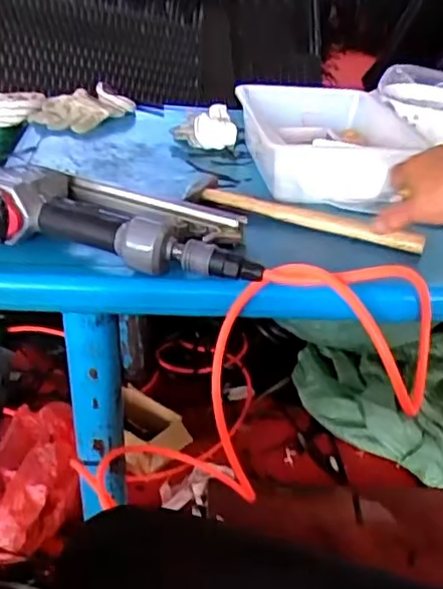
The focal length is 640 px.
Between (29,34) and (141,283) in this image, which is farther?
(29,34)

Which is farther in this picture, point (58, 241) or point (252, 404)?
point (252, 404)

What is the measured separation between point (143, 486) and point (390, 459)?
0.426 m

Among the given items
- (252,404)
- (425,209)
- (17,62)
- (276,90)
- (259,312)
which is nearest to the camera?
(425,209)

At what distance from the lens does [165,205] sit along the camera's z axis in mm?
666

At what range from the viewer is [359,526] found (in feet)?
3.238

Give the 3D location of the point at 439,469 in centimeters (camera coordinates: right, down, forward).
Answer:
(36.0, 28.9, 104.9)

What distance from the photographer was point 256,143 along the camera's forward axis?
2.992 feet

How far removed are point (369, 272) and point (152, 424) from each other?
654mm

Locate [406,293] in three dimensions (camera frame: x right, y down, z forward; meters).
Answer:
(0.178, -0.001, 0.612)

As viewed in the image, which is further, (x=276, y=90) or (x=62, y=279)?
(x=276, y=90)

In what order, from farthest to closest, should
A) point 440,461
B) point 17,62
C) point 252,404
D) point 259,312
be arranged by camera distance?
1. point 17,62
2. point 252,404
3. point 440,461
4. point 259,312

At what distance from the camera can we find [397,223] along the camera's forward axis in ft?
1.919

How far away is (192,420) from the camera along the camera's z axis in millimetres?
1178

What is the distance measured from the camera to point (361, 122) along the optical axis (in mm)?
1045

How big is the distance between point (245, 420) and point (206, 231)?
620 millimetres

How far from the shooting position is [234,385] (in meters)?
1.241

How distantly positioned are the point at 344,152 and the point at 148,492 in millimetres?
609

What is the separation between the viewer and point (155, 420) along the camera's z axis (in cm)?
109.8

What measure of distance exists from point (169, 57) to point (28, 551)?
134.7 centimetres

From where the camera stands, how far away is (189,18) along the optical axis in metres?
1.788

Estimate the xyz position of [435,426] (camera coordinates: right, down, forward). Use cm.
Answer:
(35.8, 22.2, 106.2)

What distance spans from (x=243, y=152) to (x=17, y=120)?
0.353m
